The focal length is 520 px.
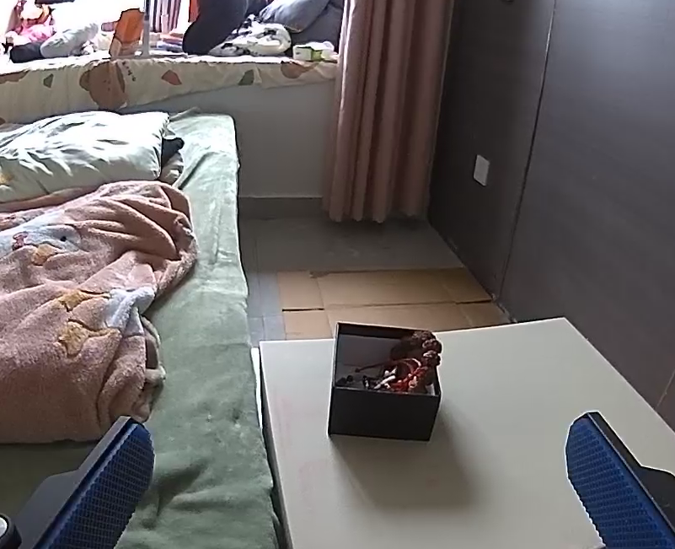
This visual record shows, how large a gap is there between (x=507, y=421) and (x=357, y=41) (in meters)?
1.583

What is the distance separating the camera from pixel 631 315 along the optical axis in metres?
1.023

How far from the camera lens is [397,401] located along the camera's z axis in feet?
1.590

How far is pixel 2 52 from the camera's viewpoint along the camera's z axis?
6.158ft

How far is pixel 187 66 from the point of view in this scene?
1.827 metres

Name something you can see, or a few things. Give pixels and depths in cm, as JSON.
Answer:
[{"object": "white table", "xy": [490, 492], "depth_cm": 44.2}]

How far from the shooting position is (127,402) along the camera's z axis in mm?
483

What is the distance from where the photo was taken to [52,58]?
6.748 feet

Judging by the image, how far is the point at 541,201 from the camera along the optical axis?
139.1 cm

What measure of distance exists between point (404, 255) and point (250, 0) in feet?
4.586

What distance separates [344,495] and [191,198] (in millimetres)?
805

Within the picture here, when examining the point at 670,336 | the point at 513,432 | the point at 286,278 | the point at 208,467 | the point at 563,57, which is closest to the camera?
the point at 208,467

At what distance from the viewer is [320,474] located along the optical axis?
0.457 m

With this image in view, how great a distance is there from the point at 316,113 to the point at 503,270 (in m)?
0.962

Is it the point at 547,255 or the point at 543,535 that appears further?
the point at 547,255

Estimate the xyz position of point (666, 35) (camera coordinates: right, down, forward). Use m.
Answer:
(0.688, -0.506, 0.846)

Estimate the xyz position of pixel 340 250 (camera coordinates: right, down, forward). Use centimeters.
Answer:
(0.9, -9.2, 194.7)

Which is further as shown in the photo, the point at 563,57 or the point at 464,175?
the point at 464,175
